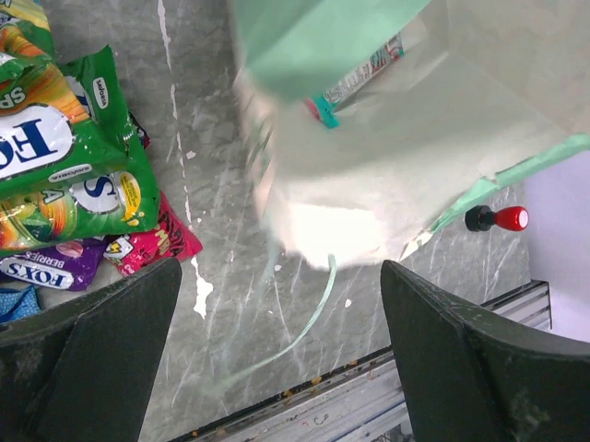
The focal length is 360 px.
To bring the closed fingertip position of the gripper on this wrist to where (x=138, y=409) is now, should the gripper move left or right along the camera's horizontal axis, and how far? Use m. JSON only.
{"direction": "left", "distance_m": 0.050}

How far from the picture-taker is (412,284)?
0.11 meters

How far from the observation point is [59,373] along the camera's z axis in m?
0.07

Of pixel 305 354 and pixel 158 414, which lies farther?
pixel 305 354

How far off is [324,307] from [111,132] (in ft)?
0.91

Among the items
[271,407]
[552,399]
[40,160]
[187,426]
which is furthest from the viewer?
[271,407]

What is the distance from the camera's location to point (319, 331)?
407mm

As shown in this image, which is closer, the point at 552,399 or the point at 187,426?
the point at 552,399

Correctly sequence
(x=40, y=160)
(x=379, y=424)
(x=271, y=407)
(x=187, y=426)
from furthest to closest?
1. (x=379, y=424)
2. (x=271, y=407)
3. (x=187, y=426)
4. (x=40, y=160)

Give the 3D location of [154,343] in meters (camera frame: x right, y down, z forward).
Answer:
(-0.048, 0.041, 0.123)

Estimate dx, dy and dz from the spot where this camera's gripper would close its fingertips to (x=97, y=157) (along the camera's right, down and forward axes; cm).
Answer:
(-11.9, -5.8, 6.6)

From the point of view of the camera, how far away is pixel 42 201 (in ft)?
0.72

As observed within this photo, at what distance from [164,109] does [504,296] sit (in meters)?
0.60

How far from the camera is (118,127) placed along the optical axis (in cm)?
25.5

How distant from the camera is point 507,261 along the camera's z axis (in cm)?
61.0

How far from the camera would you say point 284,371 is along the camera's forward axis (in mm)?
384

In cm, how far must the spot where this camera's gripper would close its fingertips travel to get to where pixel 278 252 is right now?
23.0

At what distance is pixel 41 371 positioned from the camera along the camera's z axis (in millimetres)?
70

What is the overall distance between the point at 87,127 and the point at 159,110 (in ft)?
0.37

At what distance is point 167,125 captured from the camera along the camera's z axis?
318 mm

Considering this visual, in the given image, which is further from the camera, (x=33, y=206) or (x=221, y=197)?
(x=221, y=197)

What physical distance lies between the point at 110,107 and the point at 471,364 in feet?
0.90

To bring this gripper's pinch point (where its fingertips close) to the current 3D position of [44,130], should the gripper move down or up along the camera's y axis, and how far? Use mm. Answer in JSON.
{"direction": "up", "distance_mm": 70}

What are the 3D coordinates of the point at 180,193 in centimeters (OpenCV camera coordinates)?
(-10.2, -2.7, 32.5)

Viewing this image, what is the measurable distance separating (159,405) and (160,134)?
0.786 feet

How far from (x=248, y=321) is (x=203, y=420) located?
0.326 feet

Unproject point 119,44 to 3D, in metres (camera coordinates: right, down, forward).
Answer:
(-0.145, -0.148, 0.296)
